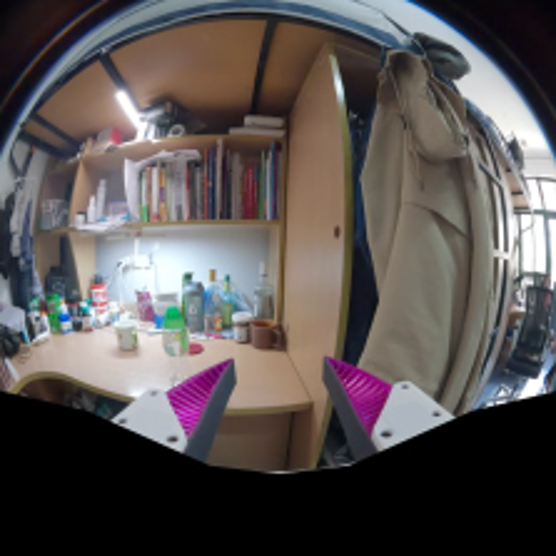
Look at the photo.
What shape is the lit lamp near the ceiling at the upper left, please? A long, straight tube
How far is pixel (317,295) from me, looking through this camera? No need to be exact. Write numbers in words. Forty-eight centimetres.
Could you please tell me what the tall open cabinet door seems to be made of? The cabinet door seems to be made of wood or a wood-like board.
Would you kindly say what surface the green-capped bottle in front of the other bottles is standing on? A light wooden desk
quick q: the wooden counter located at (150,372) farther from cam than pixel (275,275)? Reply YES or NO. NO.
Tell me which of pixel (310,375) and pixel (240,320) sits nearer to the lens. Pixel (310,375).
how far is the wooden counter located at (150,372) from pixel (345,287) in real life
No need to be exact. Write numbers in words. Fifty-eight centimetres.
